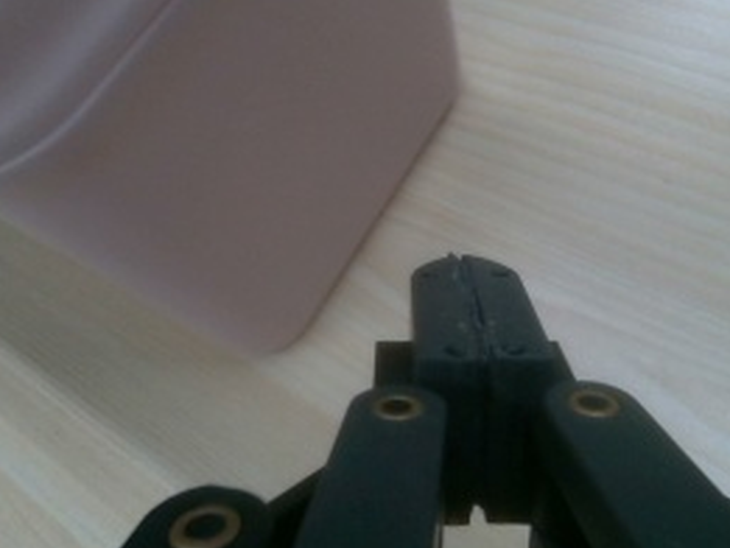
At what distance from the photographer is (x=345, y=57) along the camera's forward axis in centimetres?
17.3

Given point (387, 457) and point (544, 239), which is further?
point (544, 239)

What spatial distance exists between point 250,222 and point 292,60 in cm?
4.5

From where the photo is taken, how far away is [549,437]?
0.067 meters

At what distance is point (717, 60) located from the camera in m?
0.207

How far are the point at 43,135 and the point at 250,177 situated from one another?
0.185 ft

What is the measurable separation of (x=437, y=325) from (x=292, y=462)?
0.437 feet

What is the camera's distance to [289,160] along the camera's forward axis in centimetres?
17.4

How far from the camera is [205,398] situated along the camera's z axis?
0.217 meters

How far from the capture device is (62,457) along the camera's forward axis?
22.3 cm

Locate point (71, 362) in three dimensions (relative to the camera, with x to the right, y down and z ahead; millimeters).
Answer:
(-110, 33, 236)

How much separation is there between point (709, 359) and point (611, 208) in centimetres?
5.8

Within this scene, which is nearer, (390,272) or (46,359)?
(390,272)

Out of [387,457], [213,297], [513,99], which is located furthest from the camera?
[513,99]

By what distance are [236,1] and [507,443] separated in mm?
112

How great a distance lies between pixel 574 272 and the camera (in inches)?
7.68

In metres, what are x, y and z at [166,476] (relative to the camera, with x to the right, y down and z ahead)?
(-0.066, 0.068, 0.209)

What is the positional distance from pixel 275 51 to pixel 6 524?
0.188 metres

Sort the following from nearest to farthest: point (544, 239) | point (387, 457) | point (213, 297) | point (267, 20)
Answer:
1. point (387, 457)
2. point (267, 20)
3. point (213, 297)
4. point (544, 239)

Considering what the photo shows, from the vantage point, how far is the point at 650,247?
191mm

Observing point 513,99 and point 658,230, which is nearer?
point 658,230

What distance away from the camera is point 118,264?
0.150 m

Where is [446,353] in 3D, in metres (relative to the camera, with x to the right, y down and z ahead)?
(0.011, 0.010, 0.079)
